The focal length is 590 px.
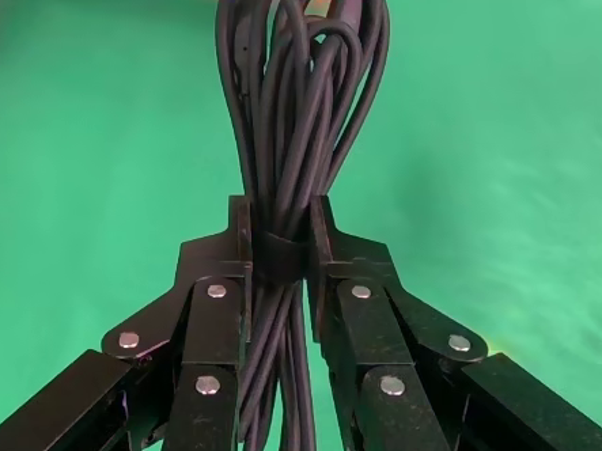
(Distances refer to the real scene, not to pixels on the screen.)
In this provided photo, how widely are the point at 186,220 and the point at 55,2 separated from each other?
146mm

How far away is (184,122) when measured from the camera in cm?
31.0

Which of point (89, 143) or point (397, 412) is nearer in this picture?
point (397, 412)

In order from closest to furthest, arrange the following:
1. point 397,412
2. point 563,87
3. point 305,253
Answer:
point 397,412, point 305,253, point 563,87

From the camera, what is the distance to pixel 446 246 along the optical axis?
0.298m

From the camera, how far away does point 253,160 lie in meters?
0.159

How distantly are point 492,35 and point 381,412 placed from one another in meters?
0.245

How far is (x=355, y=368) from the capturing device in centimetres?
9.9

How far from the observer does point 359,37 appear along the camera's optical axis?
0.158 metres

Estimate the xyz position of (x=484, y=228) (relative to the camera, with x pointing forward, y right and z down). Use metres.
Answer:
(0.296, 0.088, 0.001)

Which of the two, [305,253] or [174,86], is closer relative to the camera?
[305,253]

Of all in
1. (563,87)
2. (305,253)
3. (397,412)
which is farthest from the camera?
(563,87)

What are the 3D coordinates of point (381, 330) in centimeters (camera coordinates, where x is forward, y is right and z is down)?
(10.9, 1.4, 1.9)

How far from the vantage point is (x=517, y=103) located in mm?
290

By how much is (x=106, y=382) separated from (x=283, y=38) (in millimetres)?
94

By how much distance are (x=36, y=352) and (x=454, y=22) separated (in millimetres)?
291

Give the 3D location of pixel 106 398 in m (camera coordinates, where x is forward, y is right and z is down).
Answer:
(0.094, -0.031, 0.028)

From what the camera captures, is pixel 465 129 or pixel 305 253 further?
pixel 465 129

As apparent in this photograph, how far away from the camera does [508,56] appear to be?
0.289 meters

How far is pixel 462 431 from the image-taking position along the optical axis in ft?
0.349

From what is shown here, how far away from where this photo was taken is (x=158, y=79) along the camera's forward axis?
0.310m

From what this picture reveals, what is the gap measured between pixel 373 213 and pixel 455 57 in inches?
3.37

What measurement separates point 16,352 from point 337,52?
0.285m
